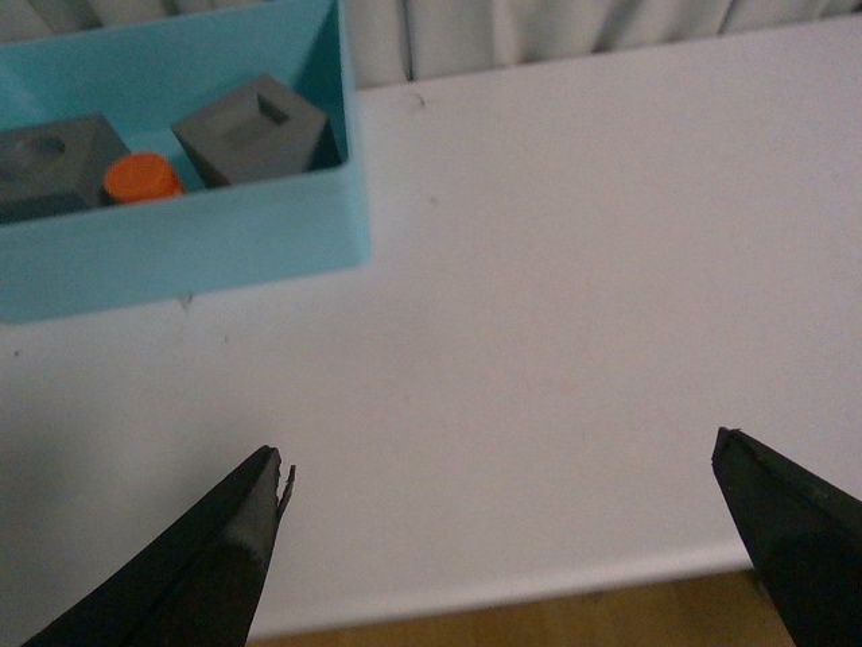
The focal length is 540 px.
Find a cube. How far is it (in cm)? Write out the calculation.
Position in the image: (261, 131)
Endpoints: (187, 153), (323, 112)
Span in pixels = sqrt((323 - 187)^2 + (153 - 112)^2) = 142 px
True span ≈ 10.6 cm
Depth = focal length * true span / span in pixels = 540 * 10.6 / 142 = 40.3 cm
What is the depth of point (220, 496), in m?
0.083
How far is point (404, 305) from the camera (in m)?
0.401
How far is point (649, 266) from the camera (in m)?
0.402
